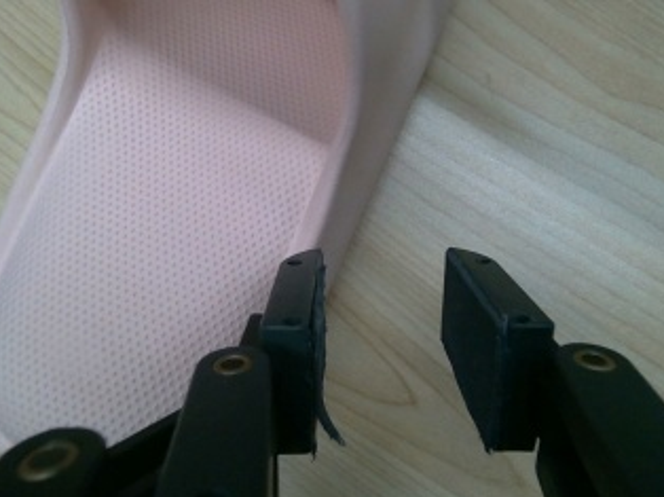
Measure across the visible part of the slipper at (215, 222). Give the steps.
Actual size ≈ 8.7 cm
Opposite edges: (24, 166), (338, 259)
Apparent size = √((338 - 24)² + (259 - 166)²) = 327 px
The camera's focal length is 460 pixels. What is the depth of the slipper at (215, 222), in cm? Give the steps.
Depth = focal length × actual size / apparent size = 460 × 8.7 / 327 = 12.2 cm
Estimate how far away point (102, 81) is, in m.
0.12
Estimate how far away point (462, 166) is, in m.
0.15
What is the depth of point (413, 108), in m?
0.15
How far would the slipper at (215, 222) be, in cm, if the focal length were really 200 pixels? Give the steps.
Depth = focal length × actual size / apparent size = 200 × 8.7 / 327 = 5.3 cm
